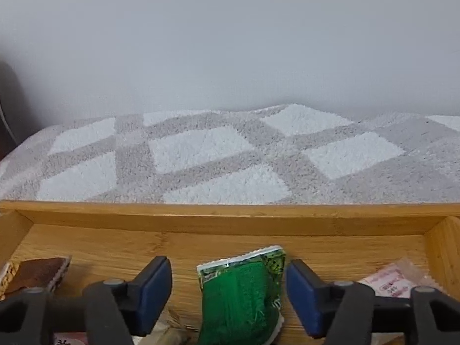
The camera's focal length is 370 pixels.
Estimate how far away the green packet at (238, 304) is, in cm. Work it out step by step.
Actual span: about 3.9 cm
Opposite edges: (201, 303), (280, 306)
Apparent span = sqrt((280 - 201)^2 + (306 - 303)^2) = 79 px
Distance = focal length * actual span / apparent span = 370 * 3.9 / 79 = 18.3 cm
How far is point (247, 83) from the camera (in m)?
0.451
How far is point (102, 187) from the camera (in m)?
0.331
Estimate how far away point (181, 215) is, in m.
0.236
